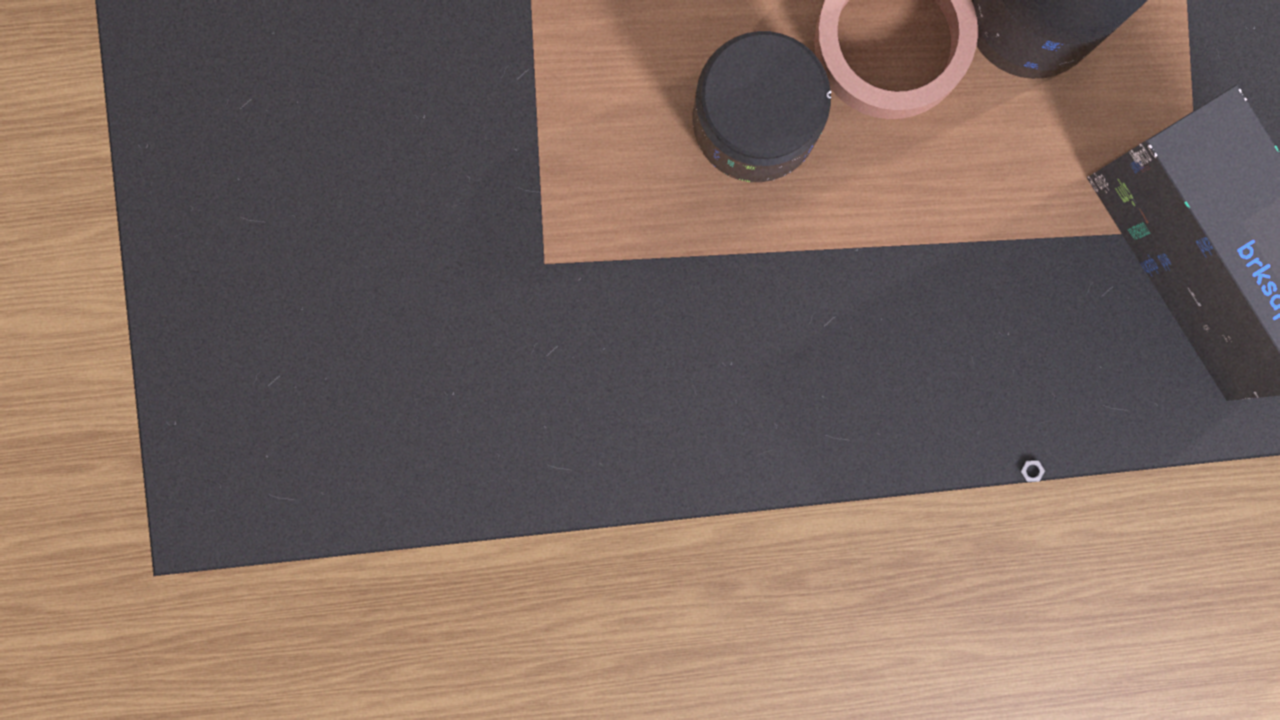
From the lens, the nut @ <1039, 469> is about 1.8 metres away.
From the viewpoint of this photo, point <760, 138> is 1.7 metres away.
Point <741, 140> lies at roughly 1.7 metres from the camera.
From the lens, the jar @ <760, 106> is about 1.7 metres away.
